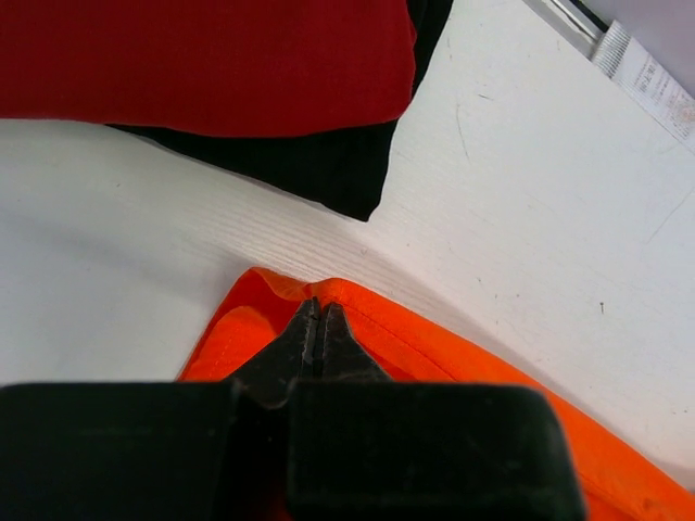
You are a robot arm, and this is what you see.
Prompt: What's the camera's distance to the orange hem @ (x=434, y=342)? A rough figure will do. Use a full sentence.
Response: The estimated depth of the orange hem @ (x=434, y=342) from the camera is 24 cm.

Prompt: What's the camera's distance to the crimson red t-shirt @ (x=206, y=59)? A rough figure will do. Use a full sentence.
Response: The estimated depth of the crimson red t-shirt @ (x=206, y=59) from the camera is 17 cm.

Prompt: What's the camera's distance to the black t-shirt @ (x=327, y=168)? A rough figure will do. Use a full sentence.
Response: The estimated depth of the black t-shirt @ (x=327, y=168) from the camera is 23 cm.

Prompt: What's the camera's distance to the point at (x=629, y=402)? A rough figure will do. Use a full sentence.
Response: The estimated depth of the point at (x=629, y=402) from the camera is 36 cm.

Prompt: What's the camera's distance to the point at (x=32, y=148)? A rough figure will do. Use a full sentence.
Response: The estimated depth of the point at (x=32, y=148) from the camera is 21 cm.

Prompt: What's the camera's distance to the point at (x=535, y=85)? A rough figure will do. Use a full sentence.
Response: The estimated depth of the point at (x=535, y=85) from the camera is 32 cm.

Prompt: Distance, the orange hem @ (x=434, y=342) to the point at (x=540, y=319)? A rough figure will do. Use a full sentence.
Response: Taking depth into account, the orange hem @ (x=434, y=342) and the point at (x=540, y=319) are 13 cm apart.

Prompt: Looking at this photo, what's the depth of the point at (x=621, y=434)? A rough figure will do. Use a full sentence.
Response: Measured from the camera, the point at (x=621, y=434) is 36 cm away.

